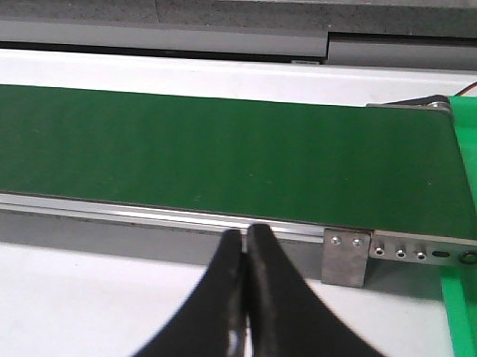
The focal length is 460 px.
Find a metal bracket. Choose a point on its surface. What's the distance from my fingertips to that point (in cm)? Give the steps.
Where the fingertips would meet: at (253, 262), depth: about 11.7 cm
Metal bracket: at (345, 255), depth: about 35.5 cm
Ahead = object depth - fingertip depth = 35.5 - 11.7 = 23.8 cm
Right of the fingertips: about 7.6 cm
Down from the fingertips: about 5.9 cm
Straight-line distance = sqrt(ahead^2 + right^2 + down^2) = sqrt(23.8^2 + 7.6^2 + 5.9^2) = 25.7 cm
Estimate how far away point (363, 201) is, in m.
0.358
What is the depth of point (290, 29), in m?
0.601
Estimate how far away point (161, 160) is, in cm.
40.4
